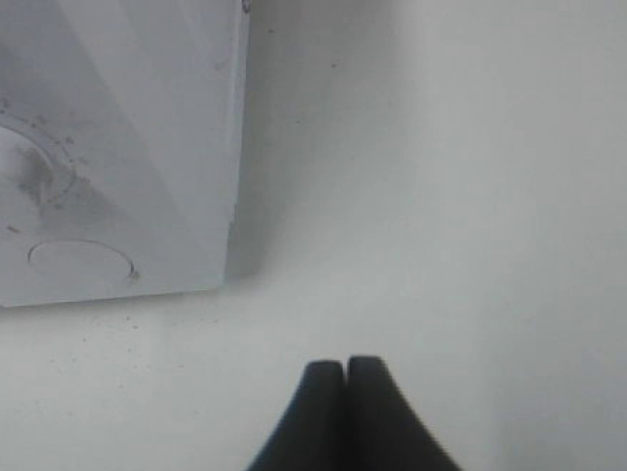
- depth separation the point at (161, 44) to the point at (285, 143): 11.1 centimeters.
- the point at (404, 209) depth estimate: 30.1 centimeters.
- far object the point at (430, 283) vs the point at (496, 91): The point at (496, 91).
